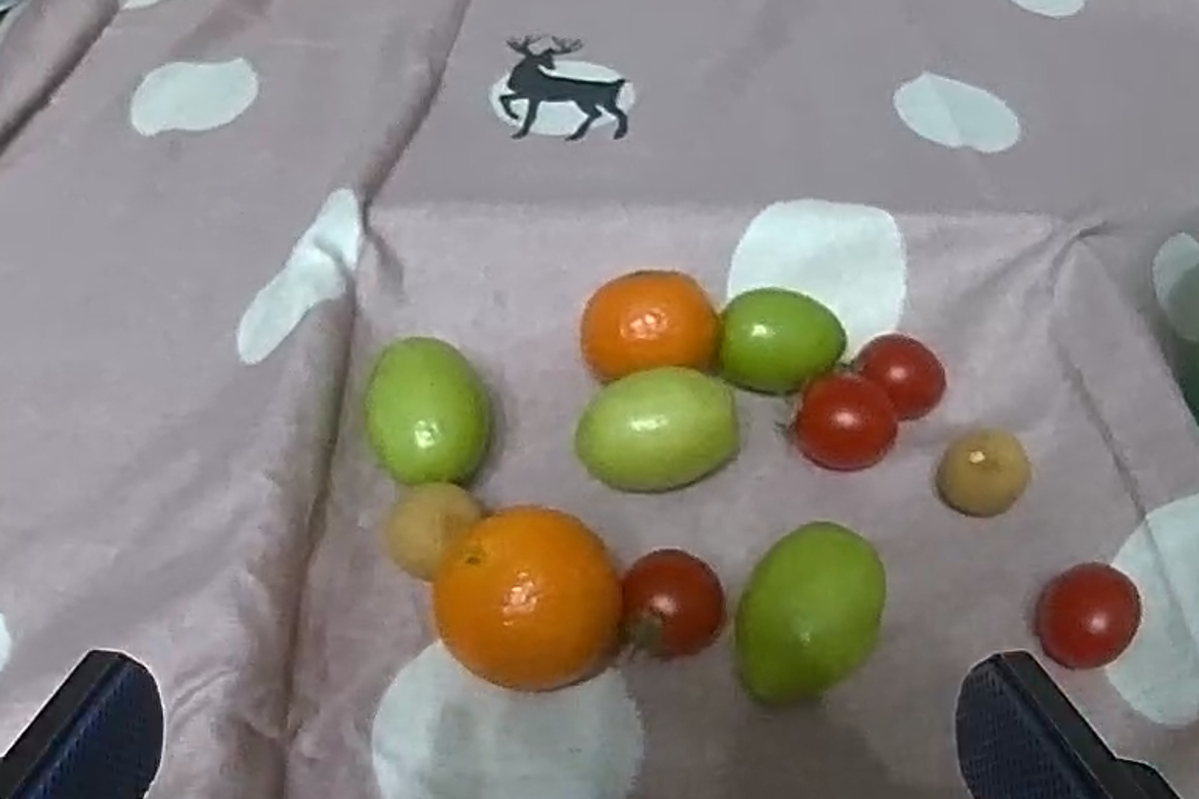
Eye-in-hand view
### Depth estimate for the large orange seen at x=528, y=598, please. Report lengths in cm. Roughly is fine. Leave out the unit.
22

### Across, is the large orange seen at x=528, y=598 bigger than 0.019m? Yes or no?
yes

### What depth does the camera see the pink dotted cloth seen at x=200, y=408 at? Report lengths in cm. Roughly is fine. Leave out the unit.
30

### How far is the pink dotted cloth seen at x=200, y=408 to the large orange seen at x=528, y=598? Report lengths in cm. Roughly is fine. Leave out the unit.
15

